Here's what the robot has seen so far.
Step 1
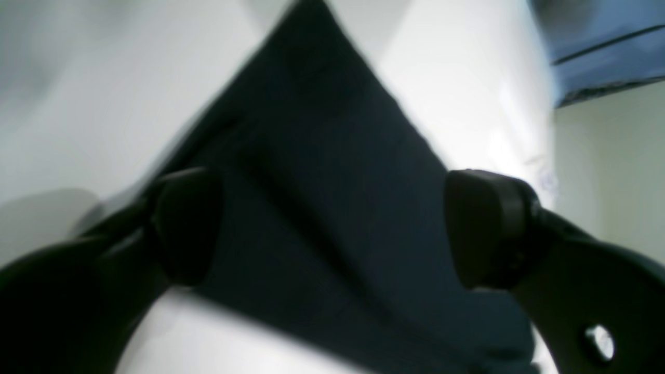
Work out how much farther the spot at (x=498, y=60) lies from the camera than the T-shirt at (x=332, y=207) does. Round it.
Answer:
approx. 0.33 m
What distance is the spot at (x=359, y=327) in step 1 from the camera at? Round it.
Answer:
approx. 0.25 m
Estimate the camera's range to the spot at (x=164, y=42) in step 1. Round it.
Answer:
approx. 0.19 m
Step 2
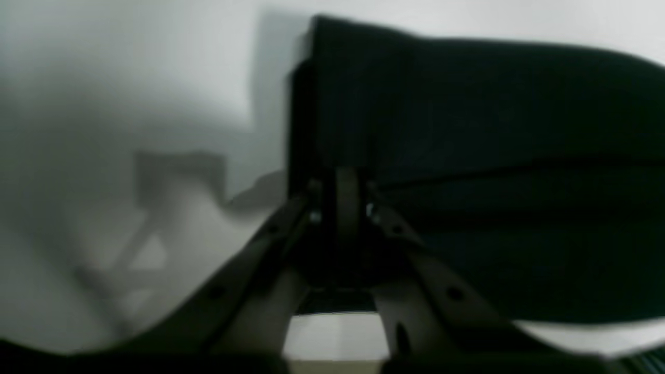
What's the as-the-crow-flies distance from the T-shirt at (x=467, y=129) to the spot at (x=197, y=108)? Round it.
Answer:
approx. 0.14 m
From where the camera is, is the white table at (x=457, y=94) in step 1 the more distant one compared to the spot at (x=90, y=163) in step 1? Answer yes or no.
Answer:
yes
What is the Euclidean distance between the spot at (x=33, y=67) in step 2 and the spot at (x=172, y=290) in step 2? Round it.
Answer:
approx. 0.14 m
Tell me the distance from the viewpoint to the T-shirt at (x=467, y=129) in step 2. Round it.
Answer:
approx. 0.15 m
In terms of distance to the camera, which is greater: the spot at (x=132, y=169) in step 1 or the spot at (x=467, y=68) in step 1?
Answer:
the spot at (x=467, y=68) in step 1
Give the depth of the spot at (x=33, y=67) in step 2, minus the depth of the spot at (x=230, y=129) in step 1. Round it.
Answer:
-0.07 m
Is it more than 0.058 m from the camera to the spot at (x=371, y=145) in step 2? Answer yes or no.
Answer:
yes
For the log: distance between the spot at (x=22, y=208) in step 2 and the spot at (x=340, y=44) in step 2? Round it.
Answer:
approx. 0.21 m
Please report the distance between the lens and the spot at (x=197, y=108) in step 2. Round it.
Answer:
approx. 0.15 m
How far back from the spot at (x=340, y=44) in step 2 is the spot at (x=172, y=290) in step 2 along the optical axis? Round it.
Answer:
approx. 0.04 m
